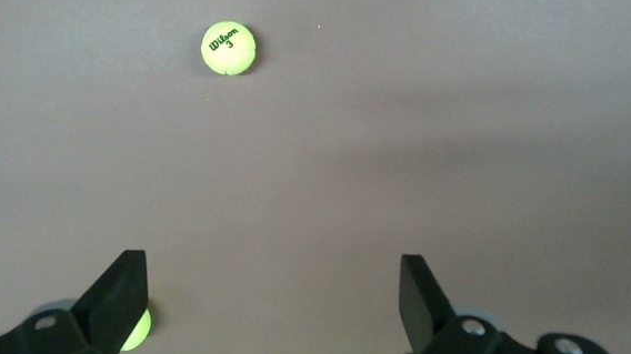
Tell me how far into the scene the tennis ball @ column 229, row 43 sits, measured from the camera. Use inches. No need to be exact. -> Approximately 21 in.
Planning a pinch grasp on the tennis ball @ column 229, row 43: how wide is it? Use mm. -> The tennis ball @ column 229, row 43: about 66 mm.
